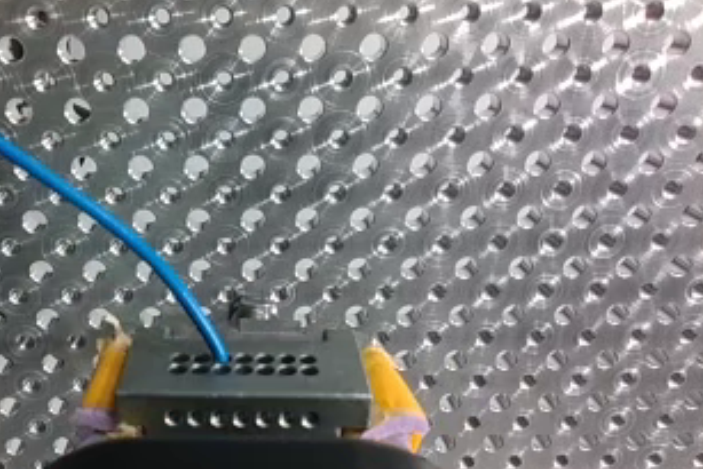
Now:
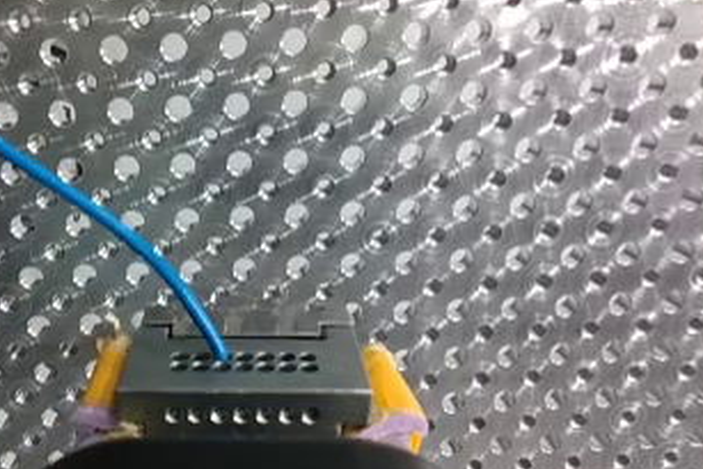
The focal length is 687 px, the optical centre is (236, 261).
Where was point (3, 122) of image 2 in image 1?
[18, 117]
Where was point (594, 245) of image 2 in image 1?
[596, 258]
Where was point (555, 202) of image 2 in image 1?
[561, 215]
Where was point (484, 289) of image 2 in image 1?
[487, 296]
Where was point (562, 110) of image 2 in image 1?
[573, 126]
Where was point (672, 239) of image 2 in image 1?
[671, 253]
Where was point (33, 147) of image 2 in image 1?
[47, 144]
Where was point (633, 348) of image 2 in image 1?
[627, 356]
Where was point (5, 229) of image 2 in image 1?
[17, 224]
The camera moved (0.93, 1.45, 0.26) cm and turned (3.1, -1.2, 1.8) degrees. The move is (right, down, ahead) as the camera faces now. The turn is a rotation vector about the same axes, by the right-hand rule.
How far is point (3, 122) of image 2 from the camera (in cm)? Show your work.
In image 1: (18, 117)
Lens distortion: small
With the camera's turn undone = (18, 117) rotated by (-3.1, 1.2, -1.8) degrees = (32, 163)
Disparity in y = 163 - 122 = 41 px
Pixels from centre = 163 - 261 = -98 px
Depth = (focal length × move down - pixels from centre × move ahead) / disparity = (687 × 1.45 - (-98) × 0.26) / 41 = (996.15 - (-25.48)) / 41 = 1021.63 / 41 = 24.9 cm
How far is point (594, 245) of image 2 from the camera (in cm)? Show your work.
In image 1: (596, 258)
Lens distortion: small
With the camera's turn undone = (596, 258) rotated by (-3.1, 1.2, -1.8) degrees = (615, 284)
Disparity in y = 284 - 245 = 39 px
Pixels from centre = 284 - 261 = 23 px
Depth = (focal length × move down - pixels from centre × move ahead) / disparity = (687 × 1.45 - 23 × 0.26) / 39 = (996.15 - 5.98) / 39 = 990.17 / 39 = 25.4 cm
